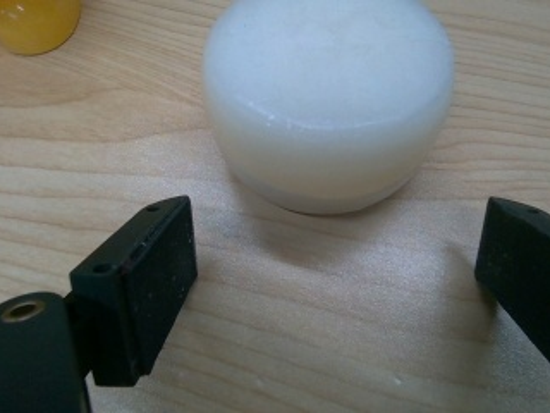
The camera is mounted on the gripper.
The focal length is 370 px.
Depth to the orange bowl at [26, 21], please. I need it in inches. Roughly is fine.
Approx. 6 in.
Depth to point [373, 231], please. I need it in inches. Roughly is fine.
Approx. 4 in.
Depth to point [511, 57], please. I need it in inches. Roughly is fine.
Approx. 5 in.
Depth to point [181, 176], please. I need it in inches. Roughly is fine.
Approx. 5 in.
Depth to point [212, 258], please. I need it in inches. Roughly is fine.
Approx. 4 in.
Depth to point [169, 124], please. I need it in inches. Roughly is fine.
Approx. 5 in.
